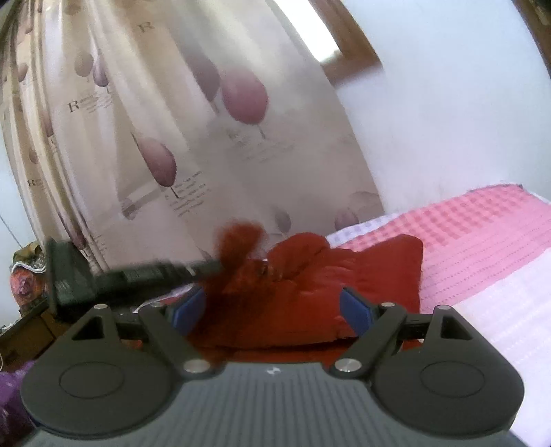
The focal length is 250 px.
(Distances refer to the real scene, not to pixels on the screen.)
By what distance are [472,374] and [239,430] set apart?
0.056m

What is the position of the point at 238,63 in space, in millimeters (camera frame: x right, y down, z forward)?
(-68, -343, 447)

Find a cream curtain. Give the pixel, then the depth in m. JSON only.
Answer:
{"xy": [172, 137], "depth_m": 0.543}

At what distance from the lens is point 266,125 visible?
1.625ft

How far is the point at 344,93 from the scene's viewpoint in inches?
17.59

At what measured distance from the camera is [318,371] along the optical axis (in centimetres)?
5.5

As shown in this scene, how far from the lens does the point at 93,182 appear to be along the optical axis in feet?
2.265

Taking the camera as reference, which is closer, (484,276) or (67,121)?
(484,276)

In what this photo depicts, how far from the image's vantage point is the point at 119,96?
567 mm

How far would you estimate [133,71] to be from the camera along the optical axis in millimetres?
502

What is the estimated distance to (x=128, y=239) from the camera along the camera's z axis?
2.453 ft

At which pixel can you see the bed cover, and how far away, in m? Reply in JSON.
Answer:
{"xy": [482, 240], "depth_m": 0.289}

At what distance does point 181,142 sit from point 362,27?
468mm

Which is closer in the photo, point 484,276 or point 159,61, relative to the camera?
point 484,276

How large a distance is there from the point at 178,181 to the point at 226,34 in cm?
35.7

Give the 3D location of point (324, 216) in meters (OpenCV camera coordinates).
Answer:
(0.115, -0.032, 0.560)

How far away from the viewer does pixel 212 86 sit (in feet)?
1.563

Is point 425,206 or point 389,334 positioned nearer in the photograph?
point 389,334

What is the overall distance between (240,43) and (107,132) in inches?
18.88
